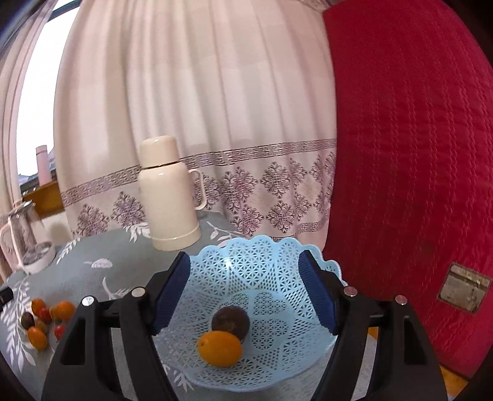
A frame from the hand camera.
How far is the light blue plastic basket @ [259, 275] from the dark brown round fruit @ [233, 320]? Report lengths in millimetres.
approx 96 millimeters

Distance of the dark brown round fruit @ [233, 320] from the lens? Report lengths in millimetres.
Estimated at 174 millimeters.

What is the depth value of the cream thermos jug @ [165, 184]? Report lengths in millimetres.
Estimated at 363 millimeters.

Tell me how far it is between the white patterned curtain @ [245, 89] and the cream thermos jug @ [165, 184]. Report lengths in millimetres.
Roughly 525 millimeters in a straight line.

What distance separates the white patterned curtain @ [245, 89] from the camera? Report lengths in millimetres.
It's 650 millimeters away.

